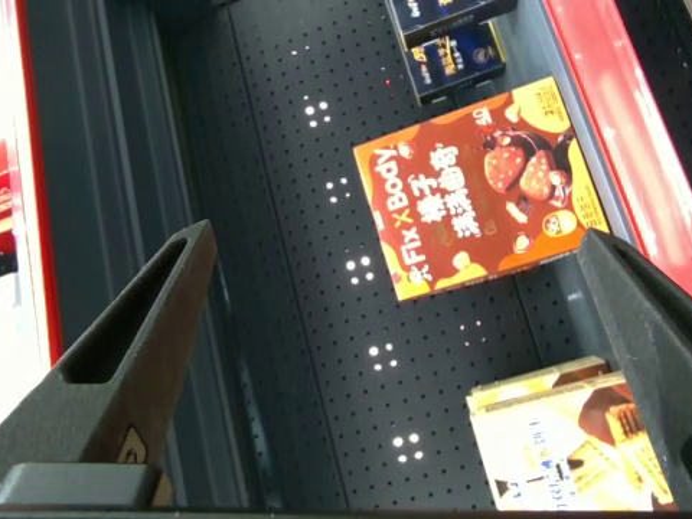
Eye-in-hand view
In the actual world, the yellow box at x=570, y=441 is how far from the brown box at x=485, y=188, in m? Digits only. 0.205
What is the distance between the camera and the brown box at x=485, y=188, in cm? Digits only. 36.8
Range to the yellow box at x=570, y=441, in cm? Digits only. 34.6
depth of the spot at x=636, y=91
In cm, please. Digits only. 30.5
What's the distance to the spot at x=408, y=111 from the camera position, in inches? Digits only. 24.2
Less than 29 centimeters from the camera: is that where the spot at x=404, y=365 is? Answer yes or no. No.
